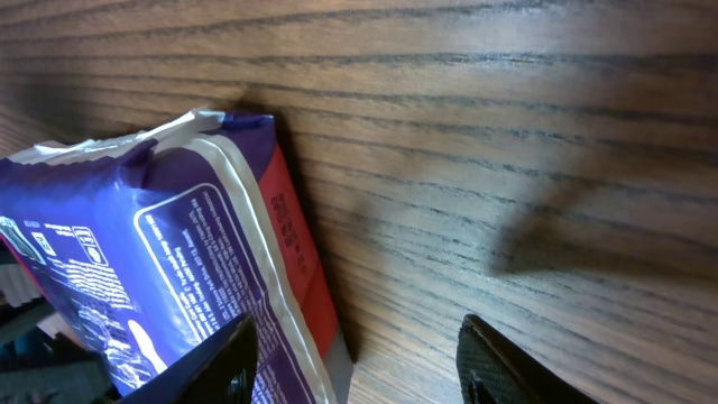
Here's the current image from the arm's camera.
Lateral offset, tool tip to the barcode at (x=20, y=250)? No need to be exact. left by 0.13 metres
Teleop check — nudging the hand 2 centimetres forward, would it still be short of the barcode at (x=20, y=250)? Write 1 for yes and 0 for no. 1
